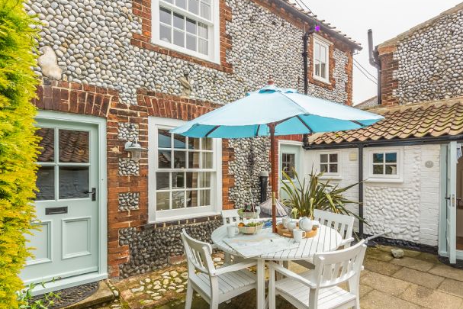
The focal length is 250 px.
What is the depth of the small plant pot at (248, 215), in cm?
340.0
